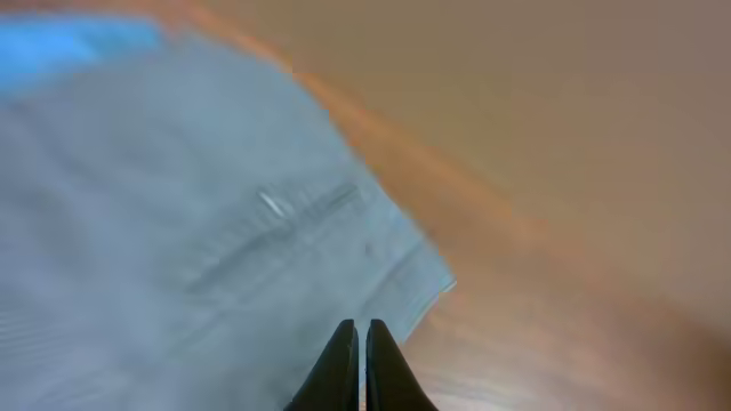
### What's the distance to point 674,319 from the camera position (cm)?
roughly 62.3 cm

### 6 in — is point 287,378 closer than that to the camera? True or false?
false

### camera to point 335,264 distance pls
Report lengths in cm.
roughly 32.3 cm

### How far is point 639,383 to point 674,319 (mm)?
roughly 195 mm

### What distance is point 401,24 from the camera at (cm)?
roughly 29.8 cm

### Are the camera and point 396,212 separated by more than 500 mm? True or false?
false

